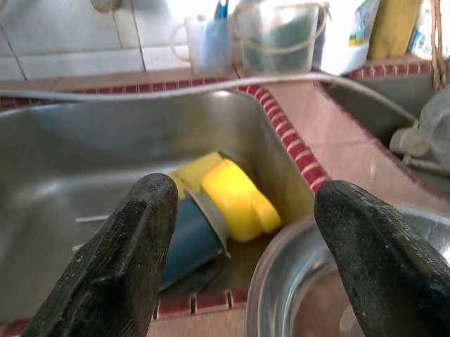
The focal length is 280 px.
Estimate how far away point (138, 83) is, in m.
0.424
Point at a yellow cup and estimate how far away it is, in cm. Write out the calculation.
Location: (250, 215)
Edges: (217, 165), (260, 234)
Apparent size = sqrt((260 - 217)**2 + (234 - 165)**2) = 81 px
True size ~ 9.6 cm
Depth = focal length * true size / apparent size = 280 * 9.6 / 81 = 33.2 cm
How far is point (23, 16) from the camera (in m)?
0.403
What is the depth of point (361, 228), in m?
0.076
